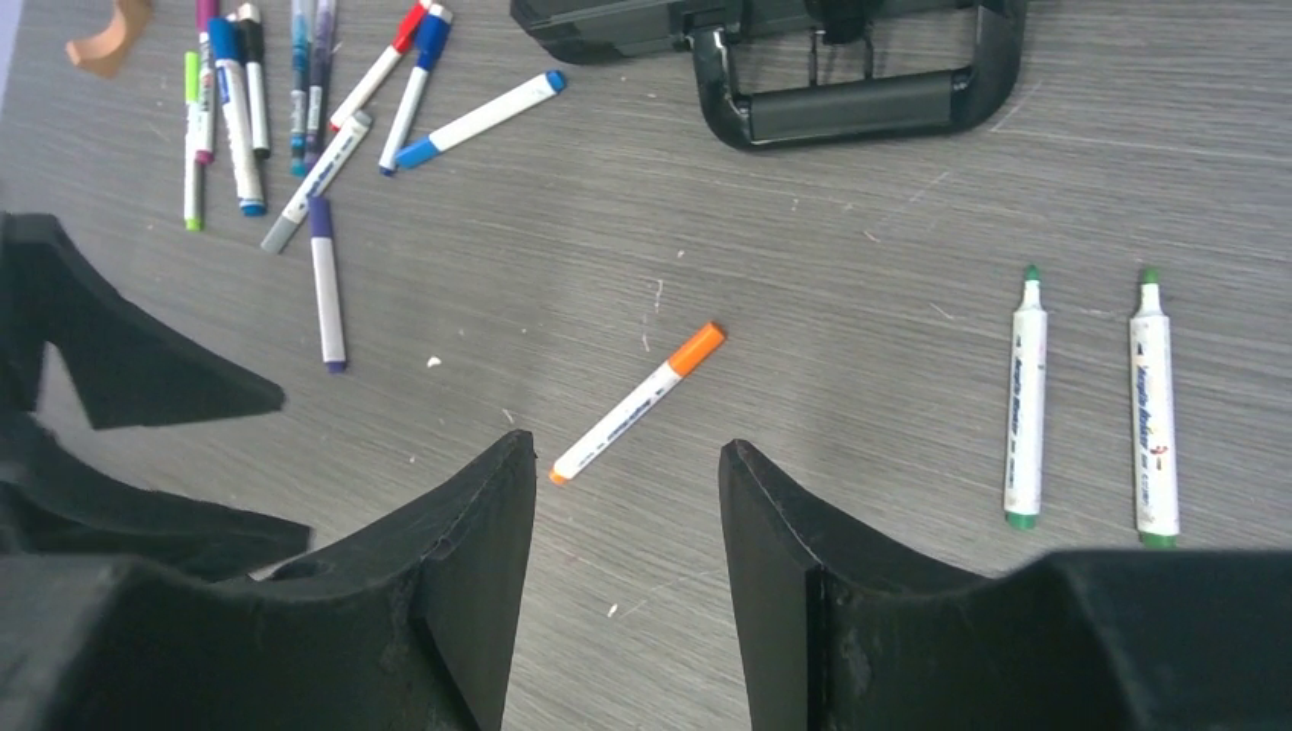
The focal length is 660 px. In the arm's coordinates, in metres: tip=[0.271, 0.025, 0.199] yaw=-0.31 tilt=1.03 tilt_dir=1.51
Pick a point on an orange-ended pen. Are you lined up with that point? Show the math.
Orange-ended pen: at (684, 361)
Going straight down, the gripper lands at: (776, 446)
Gap right in the picture ≈ -0.044 m
Gap up in the picture ≈ 0.043 m
Picture right, in the arm's axes = (cos(yaw), sin(yaw)) = (cos(-0.31), sin(-0.31)) = (0.952, -0.305)
Picture up, in the arm's axes = (-sin(yaw), cos(yaw)) = (0.305, 0.952)
Move = gap right × picture right + gap up × picture up = -0.044 × (0.952, -0.305) + 0.043 × (0.305, 0.952) = (-0.029, 0.054) m
New position = tip + move = (0.271, 0.025) + (-0.029, 0.054) = (0.242, 0.079) m
Length of the move = √((-0.029)² + 0.054²) = 0.061 m
Lined up (within 0.02 m)? 0.061 ≥ 0.02, so no
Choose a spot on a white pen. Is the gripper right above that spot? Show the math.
White pen: at (357, 125)
Going straight down, the gripper lands at: (776, 446)
Gap right in the picture ≈ -0.268 m
Gap up in the picture ≈ 0.210 m
Picture right, in the arm's axes = (cos(yaw), sin(yaw)) = (cos(-0.31), sin(-0.31)) = (0.952, -0.305)
Picture up, in the arm's axes = (-sin(yaw), cos(yaw)) = (0.305, 0.952)
Move = gap right × picture right + gap up × picture up = -0.268 × (0.952, -0.305) + 0.210 × (0.305, 0.952) = (-0.191, 0.282) m
New position = tip + move = (0.271, 0.025) + (-0.191, 0.282) = (0.080, 0.307) m
Length of the move = √((-0.191)² + 0.282²) = 0.341 m
Lined up (within 0.02 m)? 0.341 ≥ 0.02, so no
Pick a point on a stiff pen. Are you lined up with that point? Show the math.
Stiff pen: at (320, 54)
Going straight down, the gripper lands at: (776, 446)
Gap right in the picture ≈ -0.309 m
Gap up in the picture ≈ 0.273 m
Picture right, in the arm's axes = (cos(yaw), sin(yaw)) = (cos(-0.31), sin(-0.31)) = (0.952, -0.305)
Picture up, in the arm's axes = (-sin(yaw), cos(yaw)) = (0.305, 0.952)
Move = gap right × picture right + gap up × picture up = -0.309 × (0.952, -0.305) + 0.273 × (0.305, 0.952) = (-0.211, 0.354) m
New position = tip + move = (0.271, 0.025) + (-0.211, 0.354) = (0.060, 0.379) m
Length of the move = √((-0.211)² + 0.354²) = 0.412 m
Lined up (within 0.02 m)? 0.412 ≥ 0.02, so no
